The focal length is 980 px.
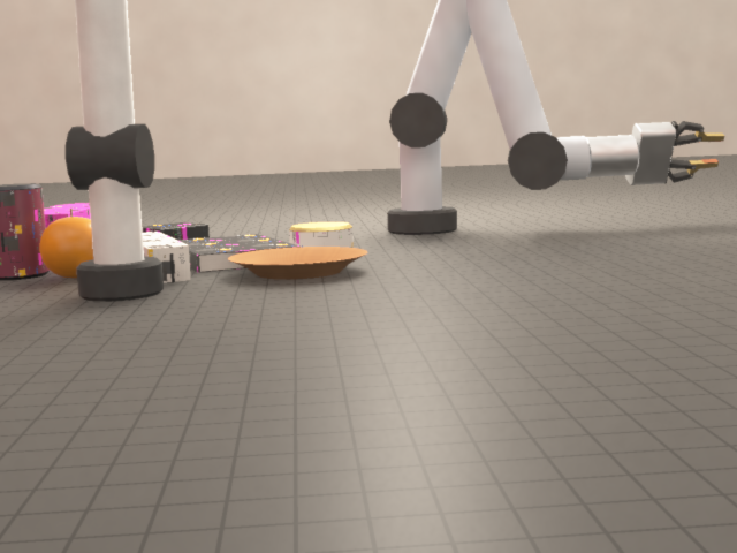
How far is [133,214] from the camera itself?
0.98 meters

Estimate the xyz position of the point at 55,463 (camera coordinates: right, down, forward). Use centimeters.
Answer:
(-15.4, 9.2, 48.3)

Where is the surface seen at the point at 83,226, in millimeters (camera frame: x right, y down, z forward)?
(-327, -58, 1126)

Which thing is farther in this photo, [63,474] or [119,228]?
[119,228]

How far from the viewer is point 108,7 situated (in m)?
0.95

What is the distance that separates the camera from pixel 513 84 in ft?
4.62

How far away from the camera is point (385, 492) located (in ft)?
1.40

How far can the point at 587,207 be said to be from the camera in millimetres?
1840

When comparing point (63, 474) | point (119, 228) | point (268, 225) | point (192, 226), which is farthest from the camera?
point (268, 225)

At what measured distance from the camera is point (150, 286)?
98.4cm

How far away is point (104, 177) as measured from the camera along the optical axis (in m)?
0.97

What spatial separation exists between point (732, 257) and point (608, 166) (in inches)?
13.51

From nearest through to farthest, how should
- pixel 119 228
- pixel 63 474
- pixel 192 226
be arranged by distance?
1. pixel 63 474
2. pixel 119 228
3. pixel 192 226

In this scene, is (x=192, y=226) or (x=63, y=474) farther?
(x=192, y=226)

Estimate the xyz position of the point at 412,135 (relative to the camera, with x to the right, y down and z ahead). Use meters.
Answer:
(0.066, -0.211, 1.465)

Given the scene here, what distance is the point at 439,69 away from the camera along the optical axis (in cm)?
145.9

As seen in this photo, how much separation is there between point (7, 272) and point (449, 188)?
163.0cm

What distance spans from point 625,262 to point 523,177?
1.050ft

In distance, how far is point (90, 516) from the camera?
1.352 feet

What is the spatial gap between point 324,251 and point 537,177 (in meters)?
0.38

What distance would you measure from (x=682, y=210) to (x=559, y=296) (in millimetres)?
911

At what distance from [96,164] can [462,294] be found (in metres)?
0.38
